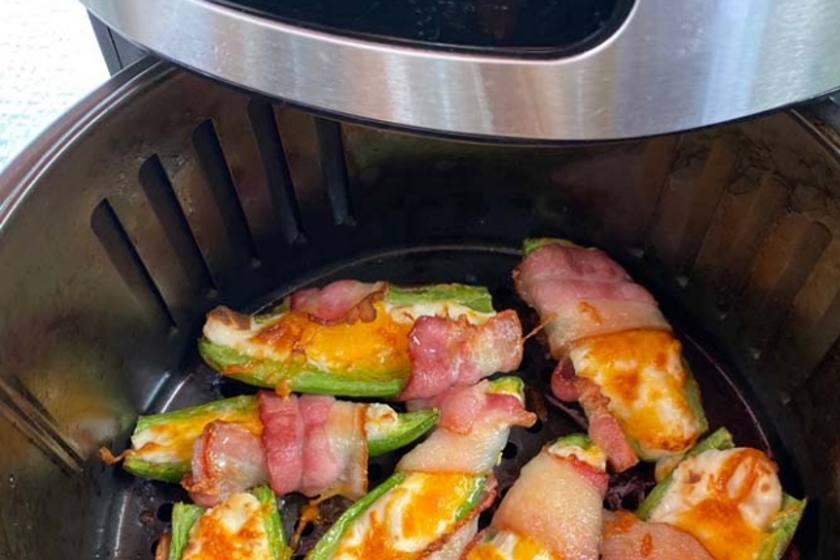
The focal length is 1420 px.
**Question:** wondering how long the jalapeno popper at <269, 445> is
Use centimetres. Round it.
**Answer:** About 9 centimeters, I think.

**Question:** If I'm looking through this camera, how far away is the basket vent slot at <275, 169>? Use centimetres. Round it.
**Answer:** Around 37 centimeters.

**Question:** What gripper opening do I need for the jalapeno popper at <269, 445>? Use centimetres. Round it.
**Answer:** Around 3 centimeters, I'd say.

